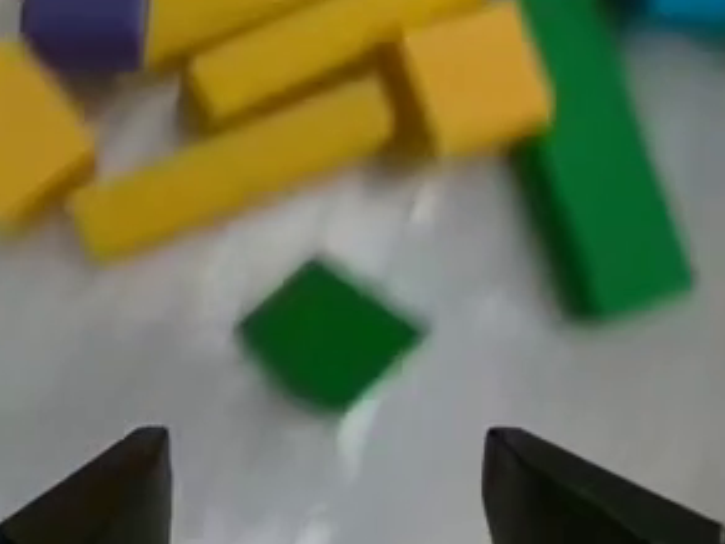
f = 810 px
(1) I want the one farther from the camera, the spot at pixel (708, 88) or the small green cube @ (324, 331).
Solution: The spot at pixel (708, 88).
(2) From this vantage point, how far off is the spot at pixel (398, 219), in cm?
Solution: 21.3 cm.
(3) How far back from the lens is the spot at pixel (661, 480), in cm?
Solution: 22.4 cm.
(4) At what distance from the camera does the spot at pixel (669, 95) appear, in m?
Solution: 0.242 m.
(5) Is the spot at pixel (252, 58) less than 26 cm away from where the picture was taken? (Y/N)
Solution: Y.
